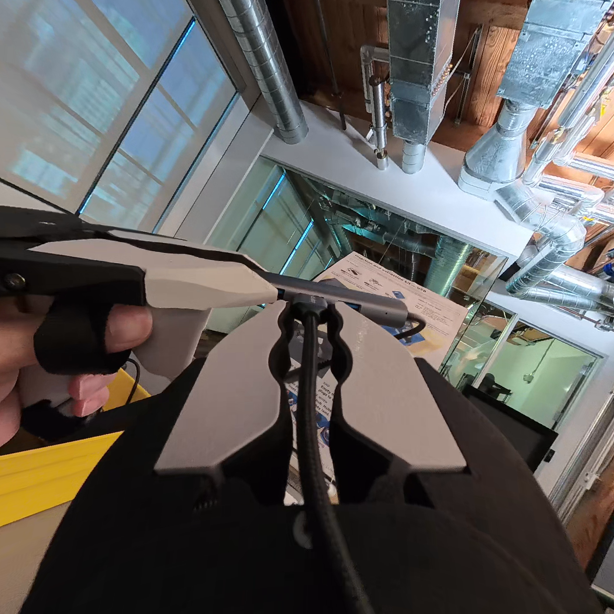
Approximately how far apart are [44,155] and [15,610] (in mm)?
3053

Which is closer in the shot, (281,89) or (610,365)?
(281,89)

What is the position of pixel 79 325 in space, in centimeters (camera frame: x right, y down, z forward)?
(-8.5, 0.7, 11.4)

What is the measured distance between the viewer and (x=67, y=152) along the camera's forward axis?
2.456m

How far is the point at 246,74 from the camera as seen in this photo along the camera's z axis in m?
3.299

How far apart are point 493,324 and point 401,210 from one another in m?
2.291

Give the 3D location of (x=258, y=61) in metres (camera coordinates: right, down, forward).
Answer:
(-0.394, -2.046, 2.610)

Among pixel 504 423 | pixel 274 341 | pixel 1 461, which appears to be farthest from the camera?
pixel 504 423

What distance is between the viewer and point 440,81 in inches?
80.86

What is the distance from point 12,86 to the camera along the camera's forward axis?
207.0cm

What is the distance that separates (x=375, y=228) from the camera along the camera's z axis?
4619 millimetres

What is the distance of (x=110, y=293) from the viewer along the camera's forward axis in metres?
0.114

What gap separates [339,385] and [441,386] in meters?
0.029

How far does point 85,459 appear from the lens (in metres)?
0.316

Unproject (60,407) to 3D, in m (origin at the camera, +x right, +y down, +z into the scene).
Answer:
(-0.130, 0.054, 0.158)

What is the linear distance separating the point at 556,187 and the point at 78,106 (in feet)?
11.955

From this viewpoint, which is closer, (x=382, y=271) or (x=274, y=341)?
(x=274, y=341)

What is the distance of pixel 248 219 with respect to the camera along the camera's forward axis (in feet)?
14.946

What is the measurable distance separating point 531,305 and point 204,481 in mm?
4421

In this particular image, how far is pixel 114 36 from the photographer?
7.793 feet

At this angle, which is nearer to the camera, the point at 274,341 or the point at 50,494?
the point at 274,341

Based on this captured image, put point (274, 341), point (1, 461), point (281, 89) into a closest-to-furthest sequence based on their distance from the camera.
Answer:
point (274, 341) → point (1, 461) → point (281, 89)

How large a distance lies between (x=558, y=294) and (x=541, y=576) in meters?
3.960
